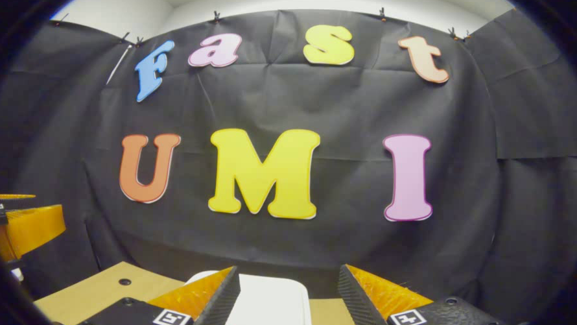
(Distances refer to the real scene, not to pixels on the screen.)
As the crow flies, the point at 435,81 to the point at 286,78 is 571 mm.
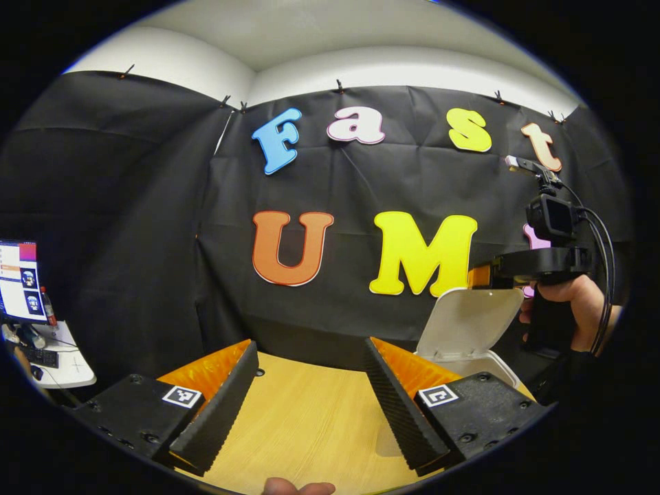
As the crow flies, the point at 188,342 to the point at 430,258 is 971 mm.
